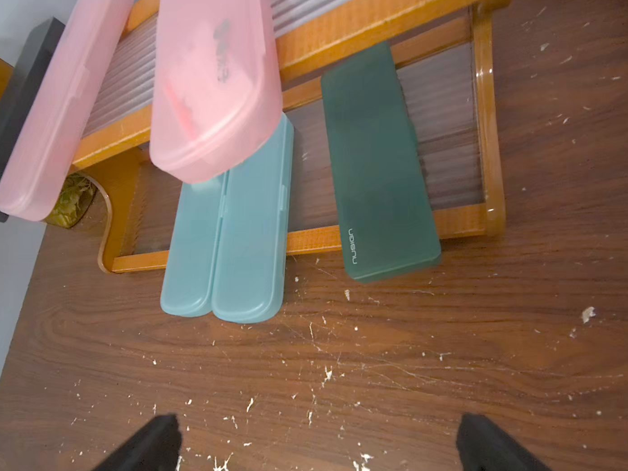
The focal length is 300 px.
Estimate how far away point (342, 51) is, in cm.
14.2
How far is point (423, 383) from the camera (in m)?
0.227
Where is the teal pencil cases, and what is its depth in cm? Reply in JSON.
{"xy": [254, 213], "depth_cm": 30.3}
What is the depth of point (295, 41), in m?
0.151
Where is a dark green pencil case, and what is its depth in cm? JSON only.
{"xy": [380, 176], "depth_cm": 23.7}
